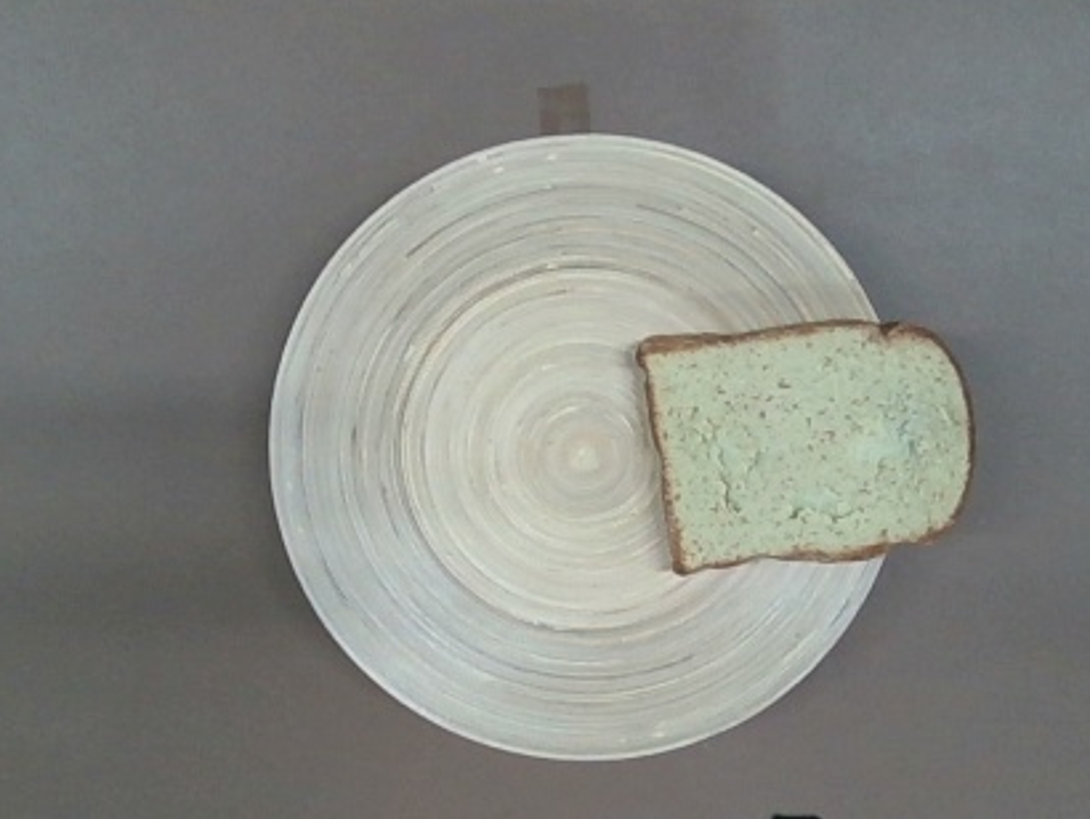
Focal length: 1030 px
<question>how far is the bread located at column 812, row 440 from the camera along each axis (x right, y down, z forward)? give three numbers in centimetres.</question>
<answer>[12.7, -0.5, 47.1]</answer>
